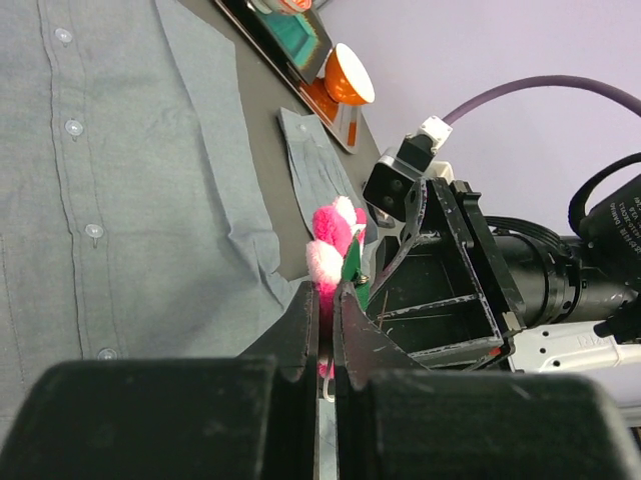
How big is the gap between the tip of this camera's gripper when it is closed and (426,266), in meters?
0.08

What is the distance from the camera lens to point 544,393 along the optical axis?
32 millimetres

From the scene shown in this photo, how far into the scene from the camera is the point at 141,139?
0.35 meters

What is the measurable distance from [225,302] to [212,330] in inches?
1.15

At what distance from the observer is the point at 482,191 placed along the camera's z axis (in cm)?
76.2

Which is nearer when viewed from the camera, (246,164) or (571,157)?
(246,164)

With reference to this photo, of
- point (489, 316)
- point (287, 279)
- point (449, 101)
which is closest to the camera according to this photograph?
point (489, 316)

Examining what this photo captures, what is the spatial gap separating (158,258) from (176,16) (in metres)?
0.30

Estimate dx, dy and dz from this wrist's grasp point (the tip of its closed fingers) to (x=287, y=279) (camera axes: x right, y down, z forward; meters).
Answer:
(-0.043, 0.025, 0.293)

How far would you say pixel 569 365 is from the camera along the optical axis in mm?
447

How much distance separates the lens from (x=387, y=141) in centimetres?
84.4

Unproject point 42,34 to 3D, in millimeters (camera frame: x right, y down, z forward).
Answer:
(-225, -164, 308)

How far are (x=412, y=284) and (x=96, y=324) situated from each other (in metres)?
0.21

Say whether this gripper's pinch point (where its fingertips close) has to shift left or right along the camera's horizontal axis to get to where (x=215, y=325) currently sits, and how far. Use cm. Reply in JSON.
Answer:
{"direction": "left", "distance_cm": 8.9}

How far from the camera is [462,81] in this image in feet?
2.46

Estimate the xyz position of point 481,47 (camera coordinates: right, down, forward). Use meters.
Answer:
(0.291, -0.361, 0.724)

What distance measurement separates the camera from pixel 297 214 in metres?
0.50

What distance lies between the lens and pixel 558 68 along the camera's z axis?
0.67m

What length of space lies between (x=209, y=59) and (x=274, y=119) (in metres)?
0.11

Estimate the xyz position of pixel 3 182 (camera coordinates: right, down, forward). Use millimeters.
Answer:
(-206, -37, 248)

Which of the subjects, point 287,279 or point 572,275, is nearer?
point 572,275

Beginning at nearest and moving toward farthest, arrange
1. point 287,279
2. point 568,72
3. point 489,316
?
1. point 489,316
2. point 287,279
3. point 568,72

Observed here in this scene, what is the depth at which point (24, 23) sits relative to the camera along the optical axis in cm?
30.0

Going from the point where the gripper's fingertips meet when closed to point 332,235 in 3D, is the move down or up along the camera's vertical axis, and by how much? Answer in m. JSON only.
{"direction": "up", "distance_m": 0.021}

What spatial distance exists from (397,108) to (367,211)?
11.25 inches

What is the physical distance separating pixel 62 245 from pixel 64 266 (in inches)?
0.58

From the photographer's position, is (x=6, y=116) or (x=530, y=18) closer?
(x=6, y=116)
